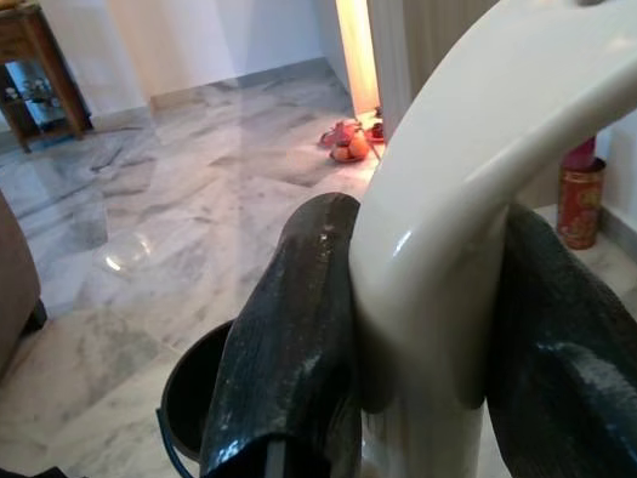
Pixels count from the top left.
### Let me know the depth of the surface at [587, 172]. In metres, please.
1.108 m

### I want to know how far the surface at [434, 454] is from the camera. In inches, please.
3.2 in

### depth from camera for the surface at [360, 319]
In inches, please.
2.6 in

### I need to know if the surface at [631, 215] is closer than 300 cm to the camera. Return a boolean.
True

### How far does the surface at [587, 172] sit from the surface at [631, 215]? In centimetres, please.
15.7 cm

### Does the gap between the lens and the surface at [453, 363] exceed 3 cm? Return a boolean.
True

